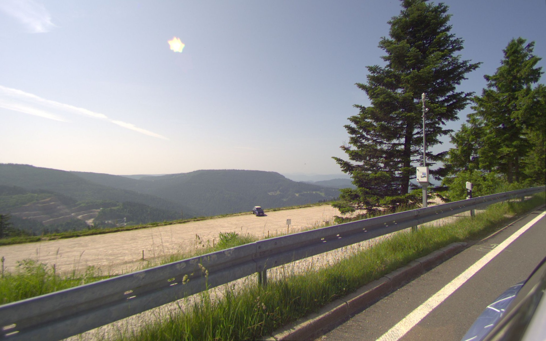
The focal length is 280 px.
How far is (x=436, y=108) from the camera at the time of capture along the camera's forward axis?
12892 mm

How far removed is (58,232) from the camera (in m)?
39.6

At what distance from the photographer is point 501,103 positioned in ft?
97.2

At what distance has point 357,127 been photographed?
1546cm

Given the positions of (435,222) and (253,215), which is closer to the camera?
(435,222)

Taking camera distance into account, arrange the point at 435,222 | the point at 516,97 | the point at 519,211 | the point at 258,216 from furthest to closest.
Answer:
the point at 258,216, the point at 516,97, the point at 519,211, the point at 435,222

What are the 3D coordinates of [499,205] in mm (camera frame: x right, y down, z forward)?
(8709, 1382, 10684)

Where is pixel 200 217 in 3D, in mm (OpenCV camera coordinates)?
(-12368, 8740, 50741)

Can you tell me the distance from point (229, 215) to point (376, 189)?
4012 centimetres

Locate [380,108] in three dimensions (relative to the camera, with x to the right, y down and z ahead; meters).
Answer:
(5.71, -2.92, 14.48)

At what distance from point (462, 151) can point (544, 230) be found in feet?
58.0

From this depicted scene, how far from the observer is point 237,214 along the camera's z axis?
5448cm

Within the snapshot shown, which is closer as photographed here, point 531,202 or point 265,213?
point 531,202

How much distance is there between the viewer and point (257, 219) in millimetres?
50039

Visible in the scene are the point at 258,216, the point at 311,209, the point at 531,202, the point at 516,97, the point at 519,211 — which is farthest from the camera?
the point at 311,209

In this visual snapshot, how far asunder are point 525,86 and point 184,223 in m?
47.0

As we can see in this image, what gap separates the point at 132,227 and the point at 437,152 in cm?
4244

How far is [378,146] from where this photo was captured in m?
17.7

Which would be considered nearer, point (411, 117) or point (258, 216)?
point (411, 117)

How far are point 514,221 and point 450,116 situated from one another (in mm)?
7684

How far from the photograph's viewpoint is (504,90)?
28670 millimetres

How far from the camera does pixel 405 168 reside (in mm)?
14590

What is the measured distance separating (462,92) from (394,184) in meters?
5.48
